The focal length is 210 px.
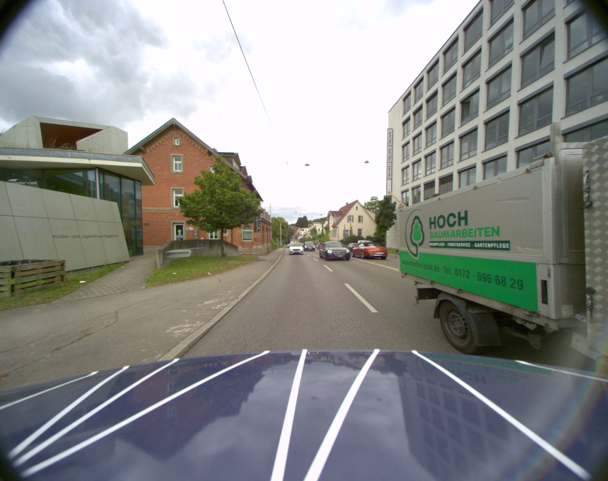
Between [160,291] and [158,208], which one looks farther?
[158,208]

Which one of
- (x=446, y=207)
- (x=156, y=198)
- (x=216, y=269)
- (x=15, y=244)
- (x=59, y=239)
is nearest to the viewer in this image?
(x=446, y=207)

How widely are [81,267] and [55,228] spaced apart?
169cm

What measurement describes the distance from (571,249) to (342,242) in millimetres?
51571

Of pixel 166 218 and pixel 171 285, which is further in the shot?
pixel 166 218

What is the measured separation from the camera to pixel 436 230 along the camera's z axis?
2.94 m

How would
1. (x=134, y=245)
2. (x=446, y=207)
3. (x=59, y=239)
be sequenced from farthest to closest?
(x=134, y=245)
(x=59, y=239)
(x=446, y=207)

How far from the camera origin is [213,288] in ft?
25.1

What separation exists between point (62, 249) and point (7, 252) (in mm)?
1587

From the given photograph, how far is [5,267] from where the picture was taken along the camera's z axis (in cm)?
612

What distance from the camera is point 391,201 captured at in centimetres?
3243

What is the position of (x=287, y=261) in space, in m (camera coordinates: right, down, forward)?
(-1.44, 1.55, 17.51)

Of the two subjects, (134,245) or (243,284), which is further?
(134,245)

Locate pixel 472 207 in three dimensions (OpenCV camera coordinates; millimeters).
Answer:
(1892, -405, 2415)

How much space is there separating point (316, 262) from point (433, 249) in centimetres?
1290

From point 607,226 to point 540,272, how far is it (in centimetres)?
53

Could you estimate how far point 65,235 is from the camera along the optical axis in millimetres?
8279

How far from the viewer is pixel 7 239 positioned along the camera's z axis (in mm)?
6553

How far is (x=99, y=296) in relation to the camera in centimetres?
628

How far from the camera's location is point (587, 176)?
58.9 inches

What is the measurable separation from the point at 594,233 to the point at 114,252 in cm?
1442

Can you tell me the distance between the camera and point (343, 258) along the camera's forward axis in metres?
17.4

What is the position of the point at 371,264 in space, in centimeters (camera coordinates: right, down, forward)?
(419, 138, 1348)
